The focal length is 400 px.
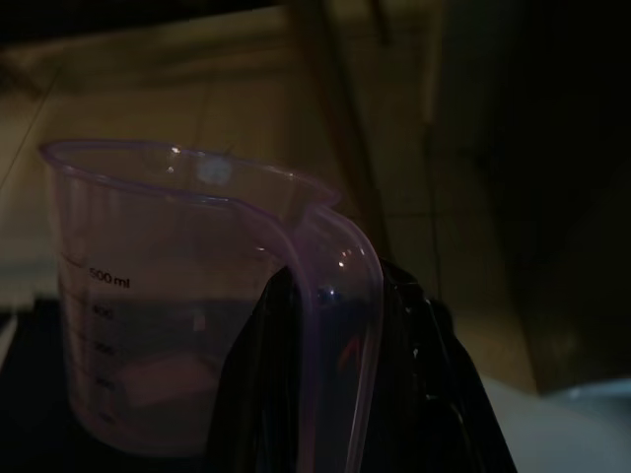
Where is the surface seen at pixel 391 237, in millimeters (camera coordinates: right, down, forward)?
(150, 5, 835)

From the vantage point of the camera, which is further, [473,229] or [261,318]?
[473,229]

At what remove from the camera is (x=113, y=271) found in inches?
4.42

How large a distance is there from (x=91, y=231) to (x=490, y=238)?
0.809 m

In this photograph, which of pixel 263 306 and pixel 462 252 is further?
pixel 462 252

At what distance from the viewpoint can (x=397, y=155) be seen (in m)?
0.917

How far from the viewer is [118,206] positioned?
108 mm

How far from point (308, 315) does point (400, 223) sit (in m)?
0.784

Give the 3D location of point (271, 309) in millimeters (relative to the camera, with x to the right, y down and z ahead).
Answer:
(-9, 14, 74)

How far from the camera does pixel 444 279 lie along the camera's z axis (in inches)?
31.21

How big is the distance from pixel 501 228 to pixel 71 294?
2.646 feet

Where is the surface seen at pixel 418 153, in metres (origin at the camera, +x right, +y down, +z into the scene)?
(0.224, -0.186, 0.910)

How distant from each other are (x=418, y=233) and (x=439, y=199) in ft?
0.293

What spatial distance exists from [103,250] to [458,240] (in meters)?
0.784

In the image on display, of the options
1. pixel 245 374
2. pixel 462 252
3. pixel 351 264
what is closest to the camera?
pixel 245 374

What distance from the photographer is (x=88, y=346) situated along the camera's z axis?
119 mm

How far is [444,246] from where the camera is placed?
81.5 centimetres

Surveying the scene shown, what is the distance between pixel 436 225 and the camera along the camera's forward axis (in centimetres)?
83.3

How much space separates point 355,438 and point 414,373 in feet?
0.111

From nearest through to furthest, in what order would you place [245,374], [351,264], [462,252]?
[245,374]
[351,264]
[462,252]

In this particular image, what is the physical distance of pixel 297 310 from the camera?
7.9 cm

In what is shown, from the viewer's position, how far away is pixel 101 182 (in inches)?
4.17

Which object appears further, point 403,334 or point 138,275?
point 138,275
